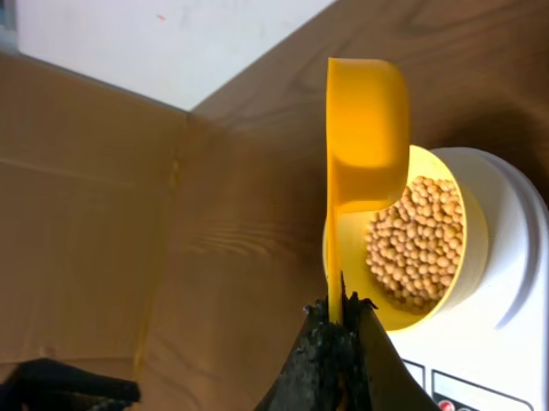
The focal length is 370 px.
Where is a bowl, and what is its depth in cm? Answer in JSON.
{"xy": [474, 247], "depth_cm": 20.1}
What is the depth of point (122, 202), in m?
0.853
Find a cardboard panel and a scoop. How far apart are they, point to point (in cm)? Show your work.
Cardboard panel: pixel (70, 217), depth: about 79.0 cm
Scoop: pixel (366, 126), depth: about 11.3 cm
Difference across the image: about 56.9 cm
Depth difference = 79.0 - 11.3 = 67.7 cm
Straight-line distance = sqrt(difference across the image^2 + depth difference^2) = sqrt(56.9^2 + 67.7^2) = 88.4 cm
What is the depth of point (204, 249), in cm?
68.0
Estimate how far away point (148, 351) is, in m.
0.812
